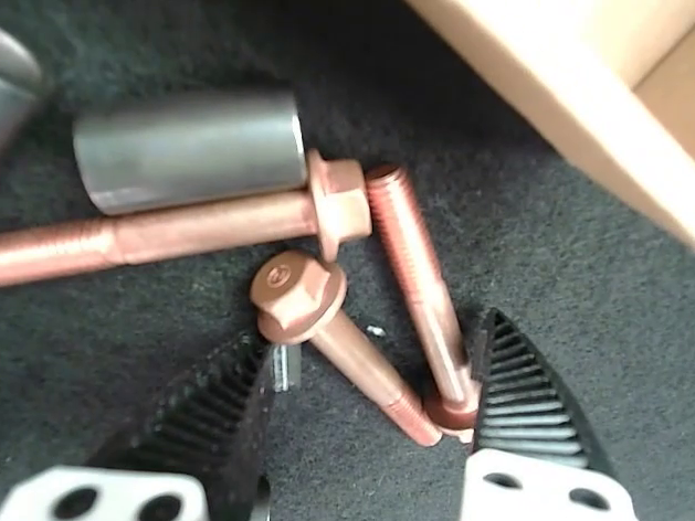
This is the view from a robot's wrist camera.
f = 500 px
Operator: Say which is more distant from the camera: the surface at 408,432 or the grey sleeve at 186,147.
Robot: the surface at 408,432
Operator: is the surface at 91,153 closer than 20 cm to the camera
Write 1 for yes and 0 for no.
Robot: 1
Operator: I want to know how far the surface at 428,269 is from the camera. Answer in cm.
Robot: 11.9 cm
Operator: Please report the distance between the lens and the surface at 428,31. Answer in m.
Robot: 0.103 m
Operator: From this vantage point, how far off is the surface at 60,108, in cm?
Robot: 9.9 cm
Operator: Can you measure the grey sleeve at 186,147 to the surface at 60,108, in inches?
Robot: 1.3 in
